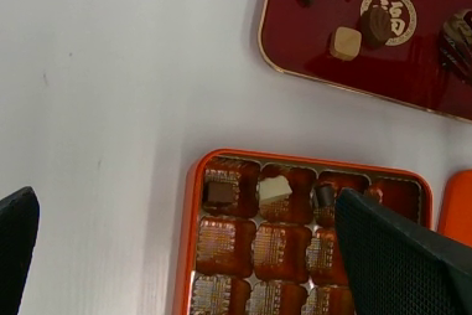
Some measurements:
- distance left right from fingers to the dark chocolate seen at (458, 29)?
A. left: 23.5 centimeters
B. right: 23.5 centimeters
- B
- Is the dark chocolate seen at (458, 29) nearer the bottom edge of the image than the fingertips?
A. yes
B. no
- B
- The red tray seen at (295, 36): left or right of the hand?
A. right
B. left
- A
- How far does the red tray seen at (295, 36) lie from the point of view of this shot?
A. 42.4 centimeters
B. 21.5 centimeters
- A
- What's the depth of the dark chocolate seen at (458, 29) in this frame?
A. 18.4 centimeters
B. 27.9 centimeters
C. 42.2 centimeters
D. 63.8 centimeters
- C
